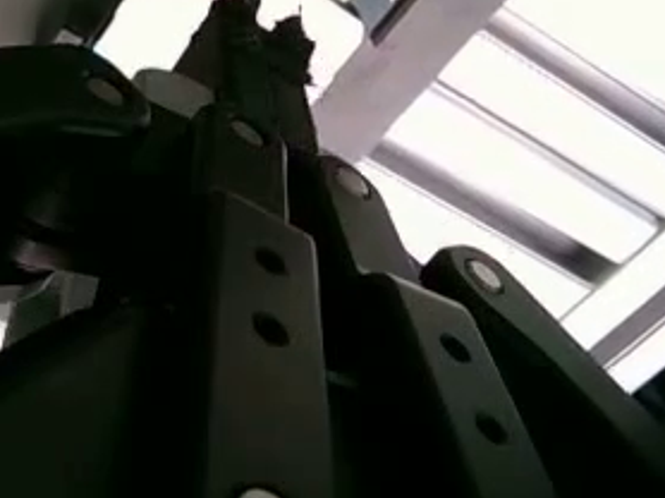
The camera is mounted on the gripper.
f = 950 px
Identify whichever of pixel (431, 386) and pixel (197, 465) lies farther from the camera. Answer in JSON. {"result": "pixel (431, 386)"}
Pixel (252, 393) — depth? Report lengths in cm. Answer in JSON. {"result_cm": 7.6}
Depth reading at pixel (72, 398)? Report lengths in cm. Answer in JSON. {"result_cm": 7.6}
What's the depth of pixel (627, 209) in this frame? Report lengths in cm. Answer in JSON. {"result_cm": 24.9}
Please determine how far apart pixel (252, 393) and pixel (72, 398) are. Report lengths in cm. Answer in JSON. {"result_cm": 1.4}
